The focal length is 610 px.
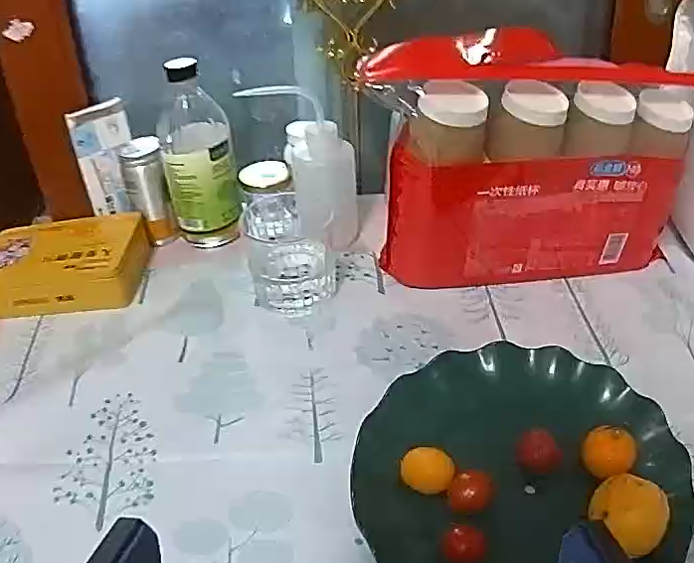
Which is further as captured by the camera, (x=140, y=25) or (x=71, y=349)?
(x=140, y=25)

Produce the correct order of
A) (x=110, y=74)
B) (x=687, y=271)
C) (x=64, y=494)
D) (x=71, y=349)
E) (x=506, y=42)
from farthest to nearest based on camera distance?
(x=110, y=74)
(x=687, y=271)
(x=71, y=349)
(x=506, y=42)
(x=64, y=494)

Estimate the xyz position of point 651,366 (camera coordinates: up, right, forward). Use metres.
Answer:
(-0.068, 0.266, 0.483)

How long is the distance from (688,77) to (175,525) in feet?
1.815

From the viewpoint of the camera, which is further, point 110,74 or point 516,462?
point 110,74

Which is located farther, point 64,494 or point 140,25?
point 140,25

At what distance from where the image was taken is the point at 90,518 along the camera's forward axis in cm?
39.0

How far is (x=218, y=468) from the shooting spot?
424 millimetres

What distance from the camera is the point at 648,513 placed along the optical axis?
0.322 m

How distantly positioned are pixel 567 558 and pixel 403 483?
0.304 m

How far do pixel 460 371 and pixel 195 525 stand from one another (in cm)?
22.8

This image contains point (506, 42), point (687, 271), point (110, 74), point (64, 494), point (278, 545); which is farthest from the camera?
point (110, 74)

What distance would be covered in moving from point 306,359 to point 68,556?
24.9 cm

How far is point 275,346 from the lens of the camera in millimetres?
522

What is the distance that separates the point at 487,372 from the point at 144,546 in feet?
1.278

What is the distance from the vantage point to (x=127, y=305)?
0.576 metres

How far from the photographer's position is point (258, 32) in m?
0.632

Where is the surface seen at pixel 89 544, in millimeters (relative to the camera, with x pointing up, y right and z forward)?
(-180, -183, 374)

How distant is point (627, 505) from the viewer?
1.072ft

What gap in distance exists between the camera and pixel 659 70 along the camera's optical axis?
1.508 ft

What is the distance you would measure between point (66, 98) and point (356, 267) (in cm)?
38.3

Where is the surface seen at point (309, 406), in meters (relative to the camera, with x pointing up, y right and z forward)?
(-0.097, -0.029, 0.468)

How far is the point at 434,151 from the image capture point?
1.521 ft
